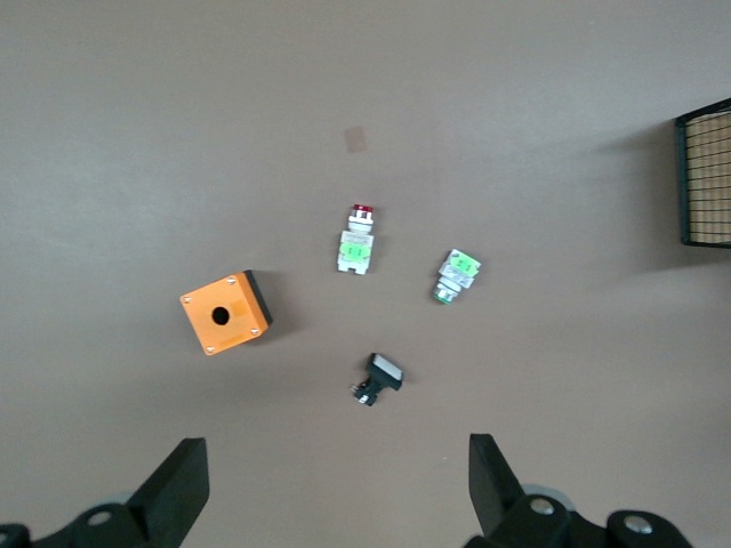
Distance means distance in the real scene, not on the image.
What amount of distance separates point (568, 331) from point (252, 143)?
1.525ft

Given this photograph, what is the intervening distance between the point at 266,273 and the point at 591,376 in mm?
442

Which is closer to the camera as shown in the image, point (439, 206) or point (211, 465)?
point (439, 206)

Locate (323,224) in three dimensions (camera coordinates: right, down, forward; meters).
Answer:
(-0.057, -0.069, 0.556)

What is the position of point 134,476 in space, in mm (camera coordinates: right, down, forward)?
(-325, 274, 608)

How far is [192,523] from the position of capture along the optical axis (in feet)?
0.44

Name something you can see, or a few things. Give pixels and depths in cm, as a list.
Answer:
- red button (358, 239): 53.2 cm

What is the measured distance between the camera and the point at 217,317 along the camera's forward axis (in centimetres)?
51.5

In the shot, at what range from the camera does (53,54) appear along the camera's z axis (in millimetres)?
534

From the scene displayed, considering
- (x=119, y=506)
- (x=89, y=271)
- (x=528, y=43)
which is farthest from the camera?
(x=89, y=271)

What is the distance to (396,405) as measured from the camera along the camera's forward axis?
0.59 m

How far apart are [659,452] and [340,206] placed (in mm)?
536

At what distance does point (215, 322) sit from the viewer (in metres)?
0.51

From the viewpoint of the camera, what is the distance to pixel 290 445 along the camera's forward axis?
0.60 meters

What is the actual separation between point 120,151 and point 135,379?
0.974ft

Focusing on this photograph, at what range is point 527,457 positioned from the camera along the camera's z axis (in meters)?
0.59

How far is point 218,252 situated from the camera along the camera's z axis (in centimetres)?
56.3

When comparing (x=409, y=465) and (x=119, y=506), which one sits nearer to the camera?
(x=119, y=506)
